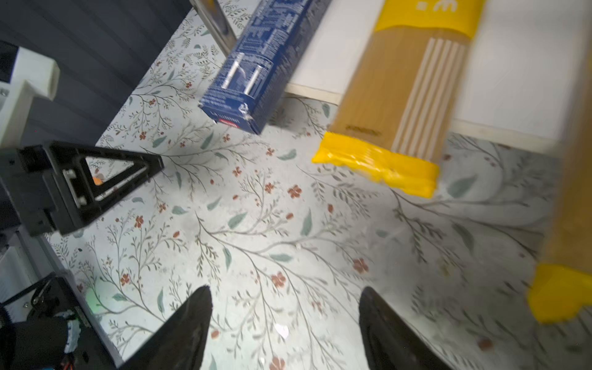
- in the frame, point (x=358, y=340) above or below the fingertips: Below
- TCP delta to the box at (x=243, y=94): Left: 1.5 inches / up: 2.6 inches / forward: 6.0 inches
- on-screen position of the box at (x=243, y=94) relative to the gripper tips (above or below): Above
